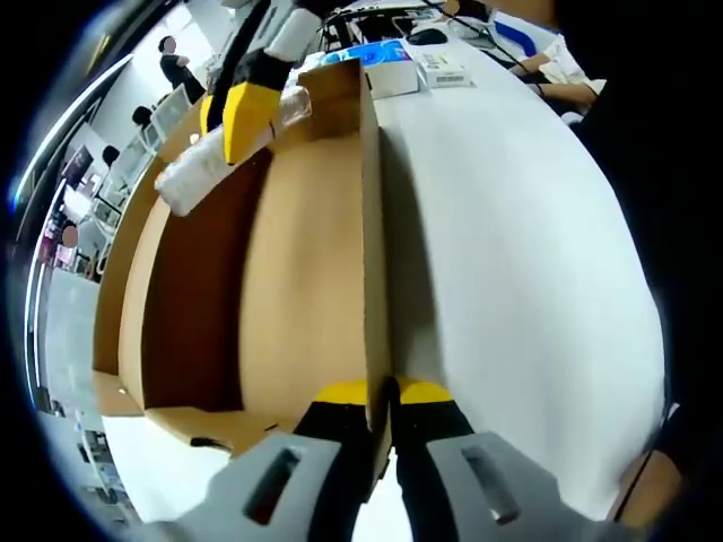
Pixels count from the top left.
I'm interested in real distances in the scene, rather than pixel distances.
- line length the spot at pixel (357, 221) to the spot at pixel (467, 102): 22.7cm
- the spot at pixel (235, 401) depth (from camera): 16.5cm
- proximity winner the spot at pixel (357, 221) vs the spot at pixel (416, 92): The spot at pixel (357, 221)
